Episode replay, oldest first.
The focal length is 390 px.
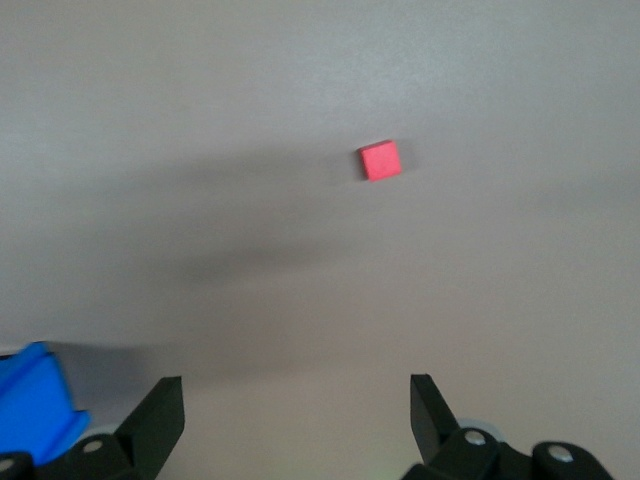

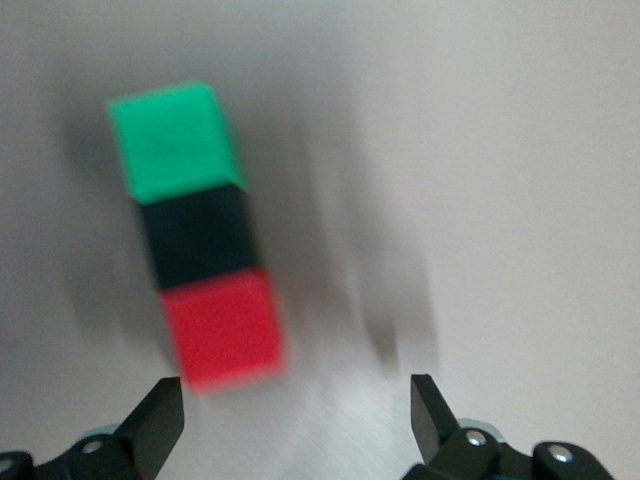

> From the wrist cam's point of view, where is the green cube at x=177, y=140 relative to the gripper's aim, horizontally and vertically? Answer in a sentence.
Go 3.8 cm to the left and 9.7 cm up.
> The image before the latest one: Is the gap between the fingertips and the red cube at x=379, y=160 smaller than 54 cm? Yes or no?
yes
